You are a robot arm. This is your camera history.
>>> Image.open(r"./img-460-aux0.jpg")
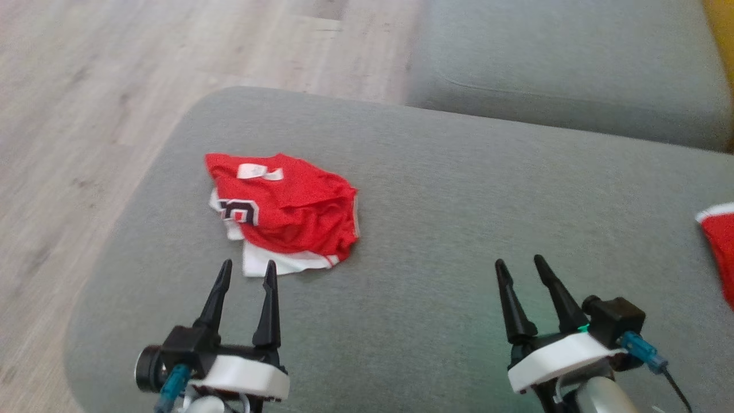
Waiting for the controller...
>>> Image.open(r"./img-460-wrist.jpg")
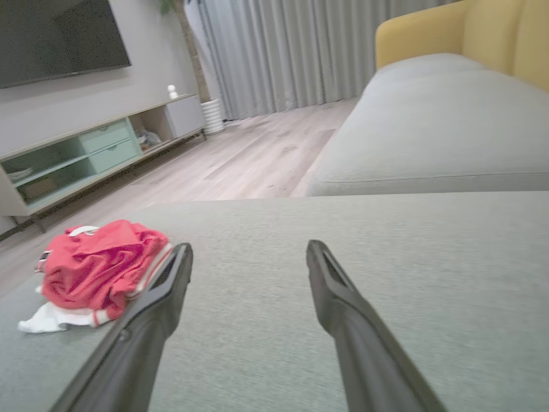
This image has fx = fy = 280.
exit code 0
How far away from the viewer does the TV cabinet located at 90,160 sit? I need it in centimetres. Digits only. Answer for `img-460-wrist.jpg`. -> 187.9
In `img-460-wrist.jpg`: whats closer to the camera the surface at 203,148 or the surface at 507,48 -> surface at 507,48
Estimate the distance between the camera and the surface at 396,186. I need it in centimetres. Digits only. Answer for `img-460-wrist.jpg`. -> 53.3
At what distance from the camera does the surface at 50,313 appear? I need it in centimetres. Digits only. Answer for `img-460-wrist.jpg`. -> 28.3
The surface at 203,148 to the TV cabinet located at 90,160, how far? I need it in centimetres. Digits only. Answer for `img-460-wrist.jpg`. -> 107.0
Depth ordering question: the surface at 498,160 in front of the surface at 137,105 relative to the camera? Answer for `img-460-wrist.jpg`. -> yep
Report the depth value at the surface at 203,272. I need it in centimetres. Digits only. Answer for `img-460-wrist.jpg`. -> 29.6
